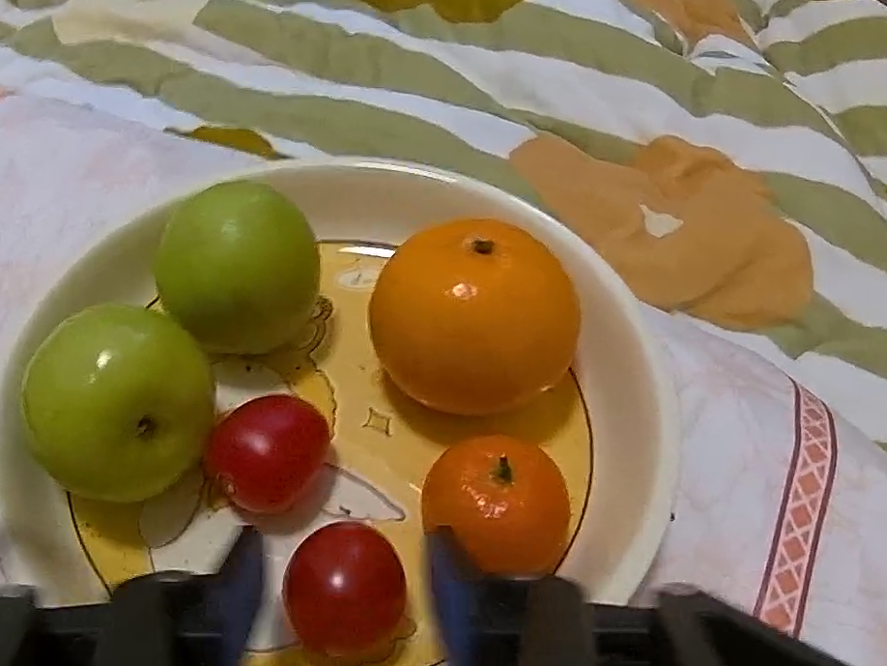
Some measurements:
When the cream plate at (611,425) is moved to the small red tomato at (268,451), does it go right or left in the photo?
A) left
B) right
A

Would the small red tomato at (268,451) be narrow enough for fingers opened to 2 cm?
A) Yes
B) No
B

